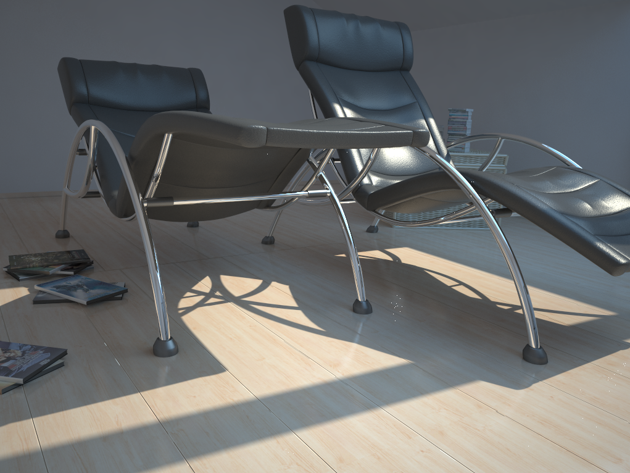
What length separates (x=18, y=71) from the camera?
4.09 m

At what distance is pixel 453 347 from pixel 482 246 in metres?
1.60

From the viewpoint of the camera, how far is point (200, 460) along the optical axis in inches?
45.4

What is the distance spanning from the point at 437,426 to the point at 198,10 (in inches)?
173

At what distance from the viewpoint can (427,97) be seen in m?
4.97

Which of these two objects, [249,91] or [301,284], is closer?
[301,284]

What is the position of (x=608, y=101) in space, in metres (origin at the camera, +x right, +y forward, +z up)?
(1.95, 3.63, 0.89)

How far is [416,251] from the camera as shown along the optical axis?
3056 millimetres

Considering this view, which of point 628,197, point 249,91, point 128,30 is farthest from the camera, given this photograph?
point 249,91

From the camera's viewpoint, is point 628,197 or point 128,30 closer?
point 628,197

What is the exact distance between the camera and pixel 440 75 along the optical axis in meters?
4.82

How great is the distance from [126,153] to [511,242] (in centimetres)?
228

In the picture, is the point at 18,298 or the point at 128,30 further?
the point at 128,30

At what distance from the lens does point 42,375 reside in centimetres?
149

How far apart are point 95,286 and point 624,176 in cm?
328

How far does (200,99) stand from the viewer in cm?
299

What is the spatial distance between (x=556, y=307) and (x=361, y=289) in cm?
81

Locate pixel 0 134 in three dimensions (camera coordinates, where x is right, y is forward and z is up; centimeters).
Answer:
(-236, 411, 77)

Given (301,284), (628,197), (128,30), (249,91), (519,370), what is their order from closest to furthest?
(519,370)
(628,197)
(301,284)
(128,30)
(249,91)

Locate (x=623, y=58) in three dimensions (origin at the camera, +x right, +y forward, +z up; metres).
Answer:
(1.99, 3.52, 1.15)

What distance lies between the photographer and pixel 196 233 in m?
3.28

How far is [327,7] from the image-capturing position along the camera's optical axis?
5.33 metres

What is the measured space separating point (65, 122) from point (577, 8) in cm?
388
